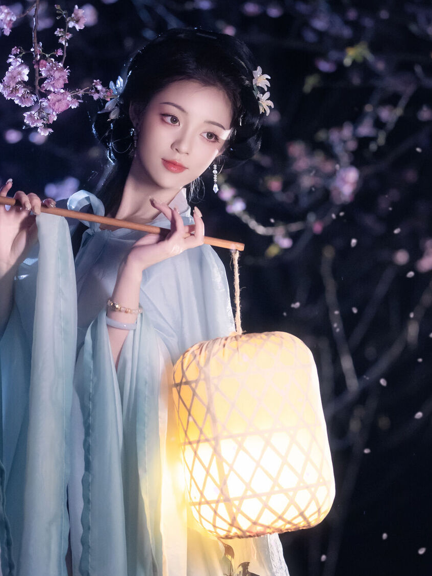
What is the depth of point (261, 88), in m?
3.04
